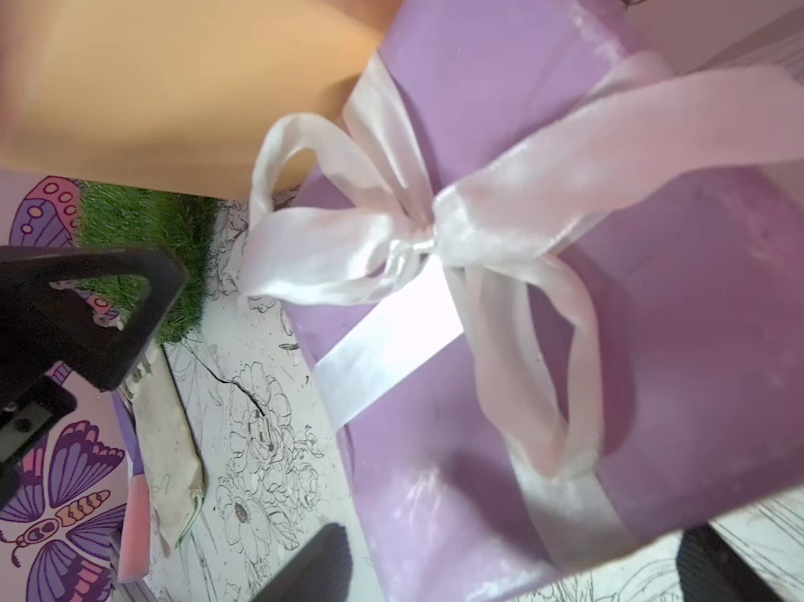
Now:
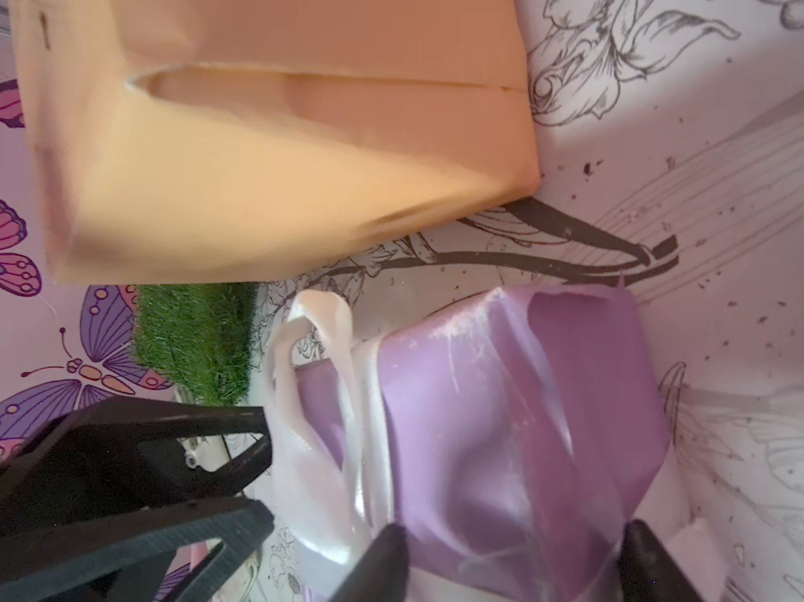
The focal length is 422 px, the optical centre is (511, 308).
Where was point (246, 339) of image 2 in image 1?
[201, 265]
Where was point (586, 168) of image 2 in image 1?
hidden
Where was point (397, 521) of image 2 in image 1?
moved
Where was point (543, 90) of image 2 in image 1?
hidden
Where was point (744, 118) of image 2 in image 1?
[711, 51]
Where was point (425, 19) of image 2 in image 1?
out of view
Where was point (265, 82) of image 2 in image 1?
out of view
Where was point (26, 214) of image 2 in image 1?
out of view
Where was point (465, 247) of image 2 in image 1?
hidden
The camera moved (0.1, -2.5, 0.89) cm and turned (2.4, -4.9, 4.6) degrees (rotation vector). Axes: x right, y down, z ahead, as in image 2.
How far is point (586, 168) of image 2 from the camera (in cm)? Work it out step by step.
Same point in image 1: hidden, so can't triangulate
Depth ≈ 16.1 cm
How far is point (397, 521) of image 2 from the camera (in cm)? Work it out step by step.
Same point in image 1: it moved, so can't triangulate
Depth ≈ 9.8 cm
